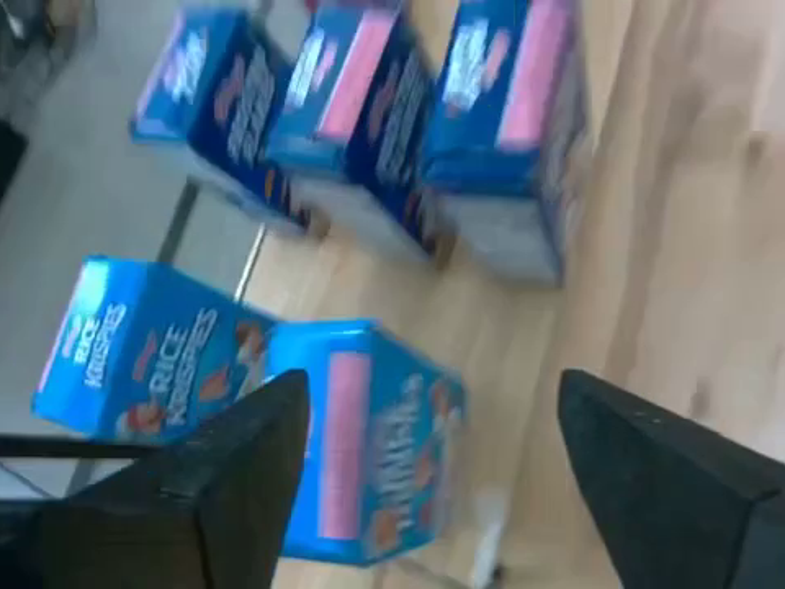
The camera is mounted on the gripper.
Does the bright blue cardboard cereal box seen at (357,442) lie left or right of the jaws?
(A) right
(B) left
(B) left
How far in front of the tool tip does the bright blue cardboard cereal box seen at (357,442) sit along the tool axis, ignoring sideways offset?
(A) 20 centimetres
(B) 4 centimetres
(C) 12 centimetres
(D) 7 centimetres
(B) 4 centimetres
For the bright blue cardboard cereal box seen at (357,442), give the up-or-down offset from the gripper's boresight in the wrist image.
(A) up: 4 centimetres
(B) down: 4 centimetres
(B) down: 4 centimetres
